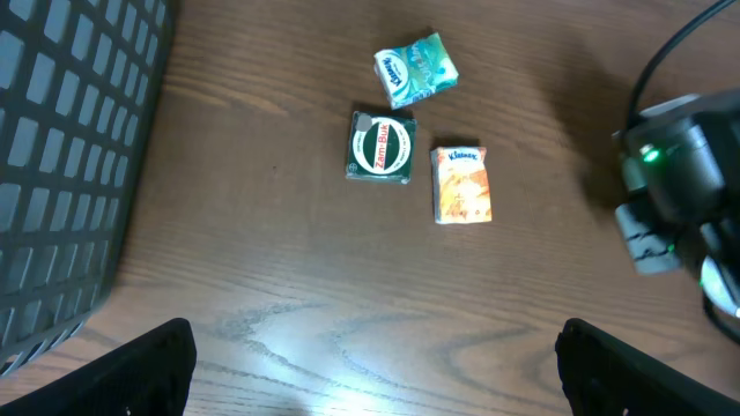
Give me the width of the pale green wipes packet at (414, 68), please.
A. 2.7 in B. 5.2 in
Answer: A
